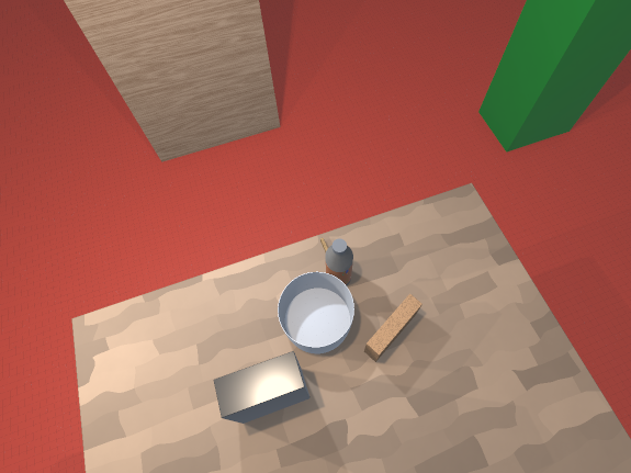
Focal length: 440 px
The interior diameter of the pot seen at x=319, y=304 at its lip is 15.7 cm.
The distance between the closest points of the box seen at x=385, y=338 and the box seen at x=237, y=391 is 14.1 cm.
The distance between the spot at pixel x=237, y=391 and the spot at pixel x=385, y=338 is 31.3 cm.
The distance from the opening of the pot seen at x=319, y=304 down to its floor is 9.4 cm.
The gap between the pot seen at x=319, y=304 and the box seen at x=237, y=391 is 3.1 cm.
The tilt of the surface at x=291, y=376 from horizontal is 0°.
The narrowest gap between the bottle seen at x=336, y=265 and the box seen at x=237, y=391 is 19.5 cm.
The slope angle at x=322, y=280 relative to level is 87°.
